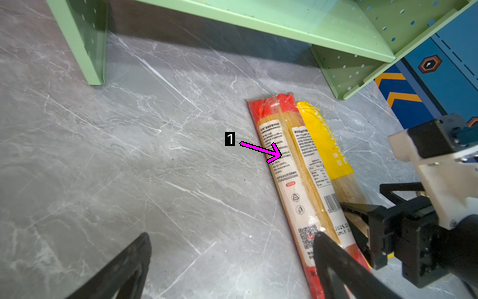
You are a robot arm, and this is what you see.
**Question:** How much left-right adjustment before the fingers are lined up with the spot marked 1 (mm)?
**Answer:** The horizontal offset in the image from the tool tip to the spot marked 1 is 74 mm to the right.

